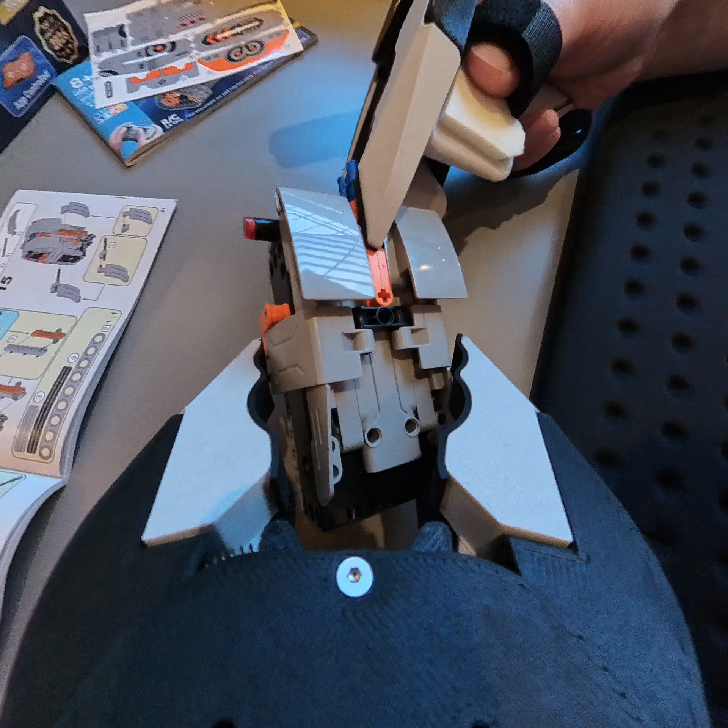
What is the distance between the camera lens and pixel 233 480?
7.0 centimetres

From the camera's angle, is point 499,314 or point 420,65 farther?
point 499,314

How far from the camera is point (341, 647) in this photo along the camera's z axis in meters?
0.043

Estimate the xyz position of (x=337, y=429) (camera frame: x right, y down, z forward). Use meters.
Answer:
(-0.009, 0.021, 0.100)

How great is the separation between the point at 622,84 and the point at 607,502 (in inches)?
8.12

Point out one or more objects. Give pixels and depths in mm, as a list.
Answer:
- open instruction booklet (59, 315): 189 mm
- sticker sheet (189, 59): 253 mm
- dark perforated seat (650, 315): 147 mm
- grey table (197, 197): 214 mm

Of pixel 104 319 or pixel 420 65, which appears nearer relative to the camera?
pixel 420 65

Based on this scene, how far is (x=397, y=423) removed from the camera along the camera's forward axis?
0.352 feet

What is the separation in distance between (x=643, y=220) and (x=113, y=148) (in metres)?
0.350

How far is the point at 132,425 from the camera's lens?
17.0 cm

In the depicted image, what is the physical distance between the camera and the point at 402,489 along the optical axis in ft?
0.374

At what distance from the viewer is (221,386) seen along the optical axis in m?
0.099

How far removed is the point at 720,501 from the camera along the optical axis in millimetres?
122

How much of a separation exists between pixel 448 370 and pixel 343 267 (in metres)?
0.055

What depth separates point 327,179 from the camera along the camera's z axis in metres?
0.211

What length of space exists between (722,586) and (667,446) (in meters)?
0.051

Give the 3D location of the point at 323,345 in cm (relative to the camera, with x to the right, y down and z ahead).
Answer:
(-1.2, -0.6, 9.4)

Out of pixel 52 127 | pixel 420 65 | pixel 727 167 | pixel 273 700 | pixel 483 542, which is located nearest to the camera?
pixel 273 700
